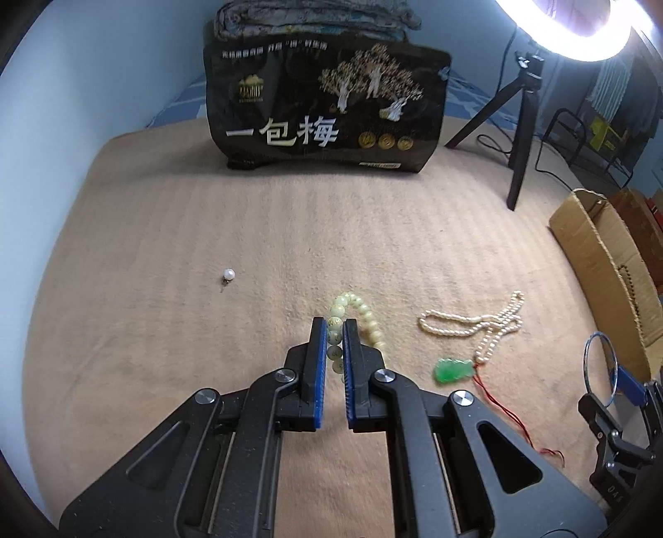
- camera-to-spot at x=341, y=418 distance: 5.3 in.
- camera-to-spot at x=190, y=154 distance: 10.7 in.
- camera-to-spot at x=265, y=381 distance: 2.8 in.
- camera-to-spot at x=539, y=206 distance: 10.7 in.
